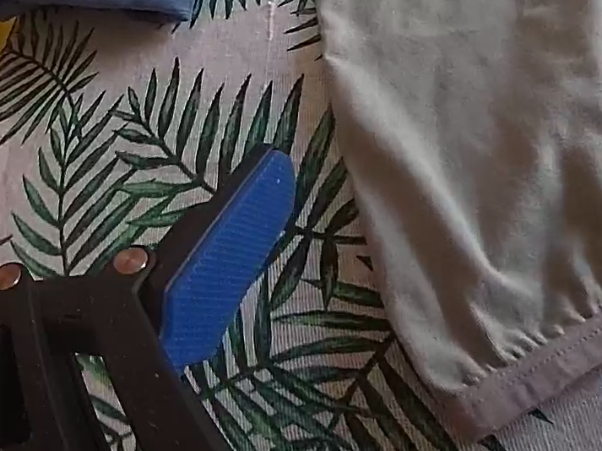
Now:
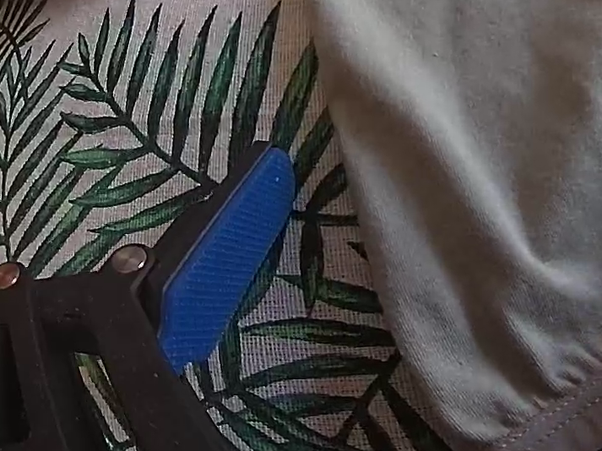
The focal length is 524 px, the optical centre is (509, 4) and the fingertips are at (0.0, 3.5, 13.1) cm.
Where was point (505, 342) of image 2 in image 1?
[467, 325]
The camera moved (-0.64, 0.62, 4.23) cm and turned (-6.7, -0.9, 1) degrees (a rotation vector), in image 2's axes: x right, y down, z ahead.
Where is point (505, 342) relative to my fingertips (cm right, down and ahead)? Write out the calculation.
Match in image 1: (467, 325)
Lens distortion: too large to triangulate
Depth ≈ 7.9 cm
Right of the camera ≈ -0.1 cm
Down from the camera ≈ 6.0 cm
From the fingertips = (right, down, depth) - fingertips = (-0.1, 6.0, 7.9) - (0.0, 3.5, 13.1) = (-0.1, 2.5, -5.2) cm
Between the fingers? no
